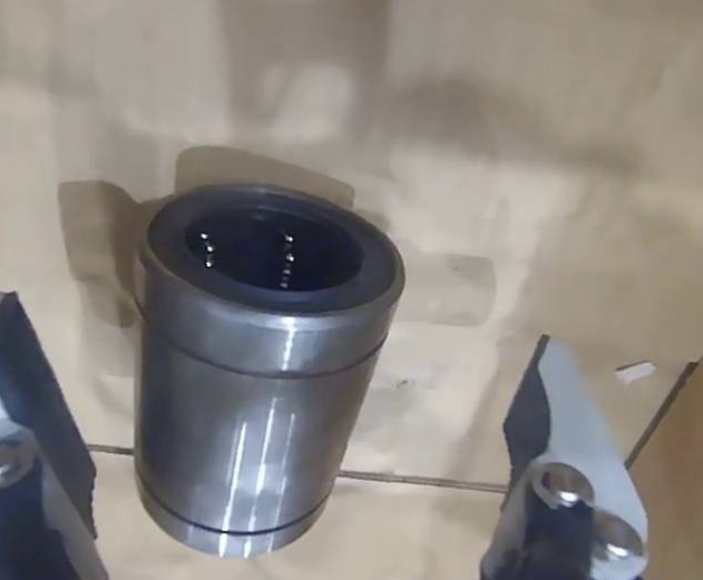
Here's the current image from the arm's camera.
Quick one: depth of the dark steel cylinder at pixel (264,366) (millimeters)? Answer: 85 millimeters.
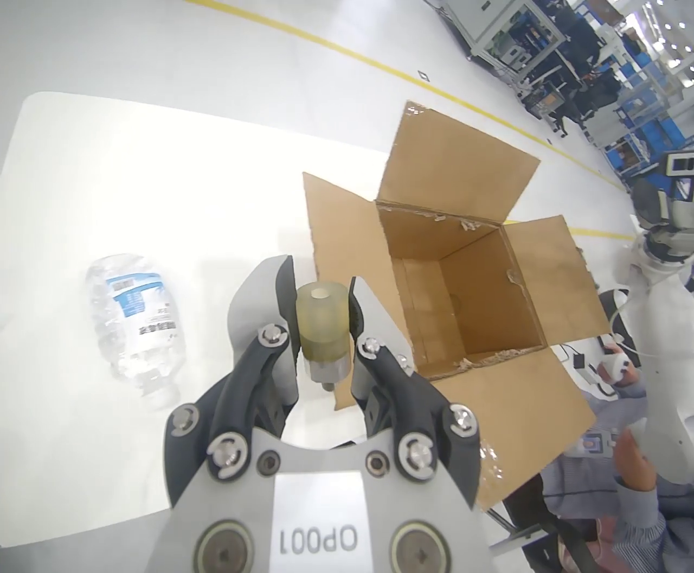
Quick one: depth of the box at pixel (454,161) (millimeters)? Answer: 352 millimeters.
